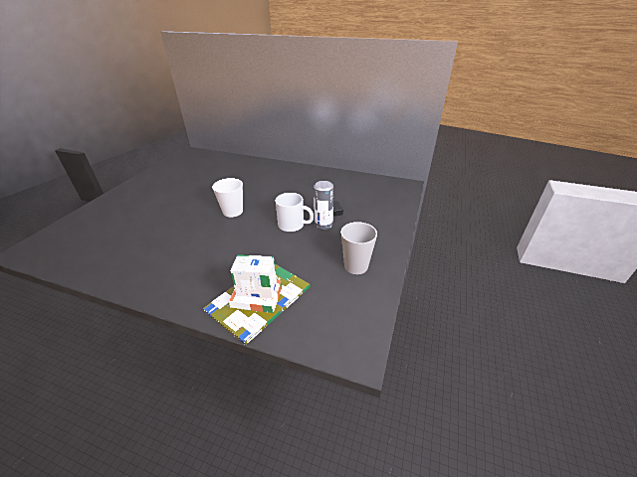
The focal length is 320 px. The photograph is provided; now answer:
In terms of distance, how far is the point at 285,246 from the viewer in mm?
870

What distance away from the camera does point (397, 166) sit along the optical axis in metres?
1.20

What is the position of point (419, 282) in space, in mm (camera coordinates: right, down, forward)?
(542, 238, 1738)

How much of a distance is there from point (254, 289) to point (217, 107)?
942mm

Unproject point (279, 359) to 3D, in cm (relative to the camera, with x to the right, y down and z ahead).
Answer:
(-7.5, 23.0, 61.7)

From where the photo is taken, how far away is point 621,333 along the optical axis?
147.5 centimetres

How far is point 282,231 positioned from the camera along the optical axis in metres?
0.93

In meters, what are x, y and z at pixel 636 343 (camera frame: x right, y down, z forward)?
(1.407, 0.465, 1.434)

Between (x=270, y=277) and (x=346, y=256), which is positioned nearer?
(x=270, y=277)

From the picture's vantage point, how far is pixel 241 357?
4.585 ft

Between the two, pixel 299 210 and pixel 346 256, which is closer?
pixel 346 256

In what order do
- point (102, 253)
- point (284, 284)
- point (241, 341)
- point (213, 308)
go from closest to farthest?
point (241, 341) → point (213, 308) → point (284, 284) → point (102, 253)

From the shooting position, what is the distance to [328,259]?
0.83m

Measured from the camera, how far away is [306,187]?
1.13 metres

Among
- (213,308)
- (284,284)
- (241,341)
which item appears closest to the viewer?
(241,341)

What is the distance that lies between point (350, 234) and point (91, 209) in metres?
0.84

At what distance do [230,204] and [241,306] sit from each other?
37.3 centimetres

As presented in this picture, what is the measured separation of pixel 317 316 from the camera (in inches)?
27.01

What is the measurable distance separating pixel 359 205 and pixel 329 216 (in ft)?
0.56

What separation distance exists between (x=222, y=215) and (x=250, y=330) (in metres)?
0.46

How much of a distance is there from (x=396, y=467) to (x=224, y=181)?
3.557ft

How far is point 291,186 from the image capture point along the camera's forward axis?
3.722 feet
